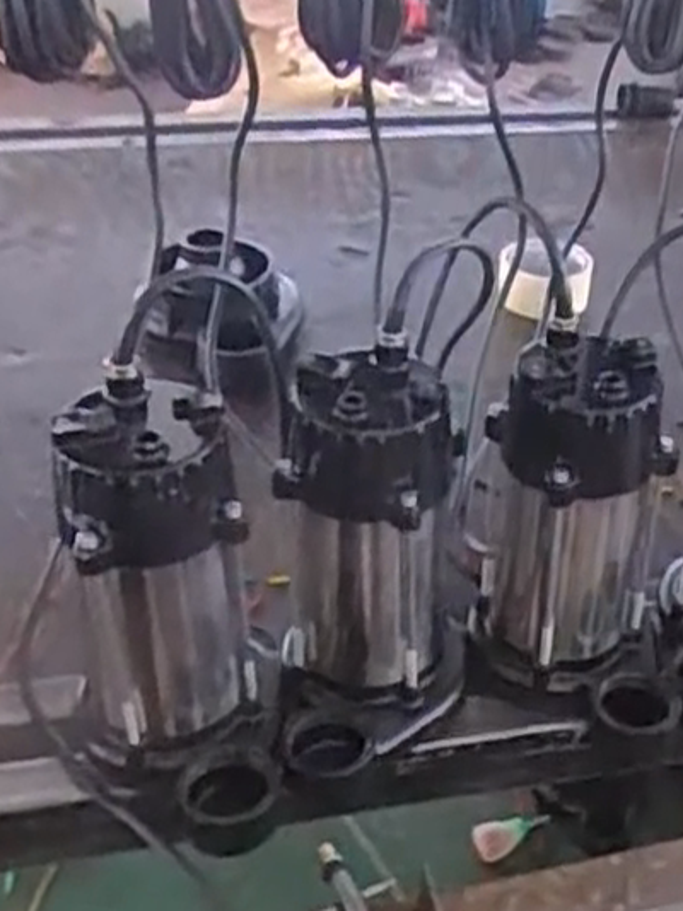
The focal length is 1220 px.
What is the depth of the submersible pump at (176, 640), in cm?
67.6
